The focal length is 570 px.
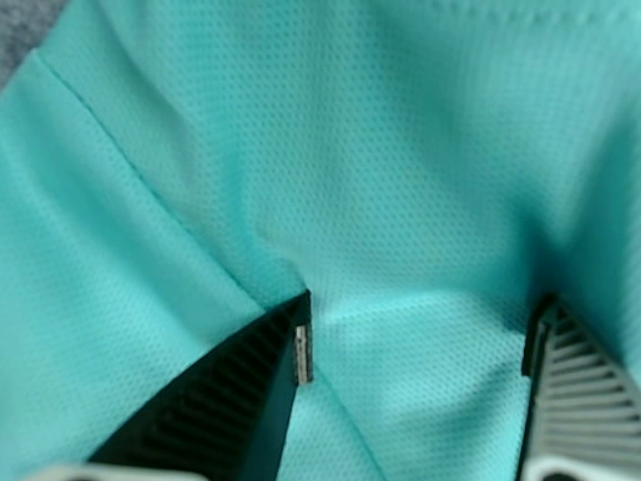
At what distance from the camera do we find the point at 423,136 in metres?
0.10

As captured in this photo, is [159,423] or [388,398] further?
[388,398]

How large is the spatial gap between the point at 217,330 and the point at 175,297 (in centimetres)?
1.2

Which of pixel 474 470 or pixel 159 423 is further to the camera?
pixel 474 470

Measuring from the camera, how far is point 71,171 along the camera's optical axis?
0.11m

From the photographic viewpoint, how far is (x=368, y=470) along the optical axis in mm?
138

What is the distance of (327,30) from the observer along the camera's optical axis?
0.326ft

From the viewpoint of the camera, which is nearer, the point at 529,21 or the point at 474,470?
the point at 529,21

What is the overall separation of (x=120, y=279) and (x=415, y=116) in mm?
71

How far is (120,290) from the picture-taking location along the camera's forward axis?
0.405ft

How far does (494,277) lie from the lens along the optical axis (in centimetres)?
12.1

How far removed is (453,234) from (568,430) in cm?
4.2

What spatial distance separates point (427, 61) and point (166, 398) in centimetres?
7.3

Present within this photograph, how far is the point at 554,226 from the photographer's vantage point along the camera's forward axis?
11.1 cm

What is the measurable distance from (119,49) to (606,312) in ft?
0.34

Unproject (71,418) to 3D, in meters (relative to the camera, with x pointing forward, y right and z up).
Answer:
(0.131, -0.056, -0.040)

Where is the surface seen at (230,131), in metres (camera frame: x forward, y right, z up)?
(0.108, -0.017, 0.021)

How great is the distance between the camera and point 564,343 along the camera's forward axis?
0.10m

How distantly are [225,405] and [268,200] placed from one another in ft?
0.13

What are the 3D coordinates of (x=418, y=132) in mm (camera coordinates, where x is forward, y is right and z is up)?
(105, 18, 20)

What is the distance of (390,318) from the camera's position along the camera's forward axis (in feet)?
0.42
